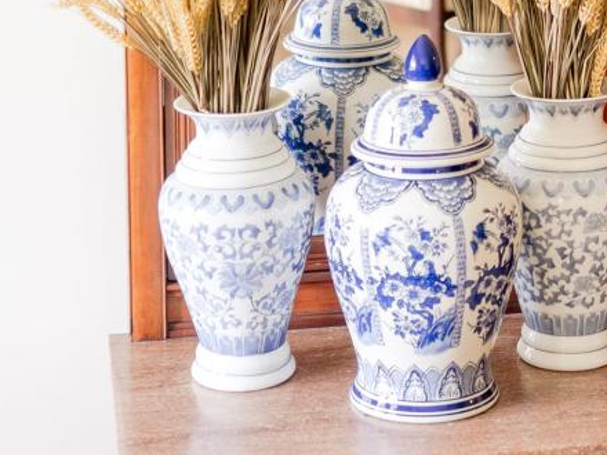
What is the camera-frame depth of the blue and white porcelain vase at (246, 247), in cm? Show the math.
Opposite edges: (242, 113), (225, 392)
Real size across the line of sight ≈ 34.6 cm
Apparent size = √((242 - 225)² + (392 - 113)²) = 280 px
Focal length ≈ 1890 px
Distance from the camera = focal length × real size / apparent size = 1890 × 34.6 / 280 = 233.6 cm
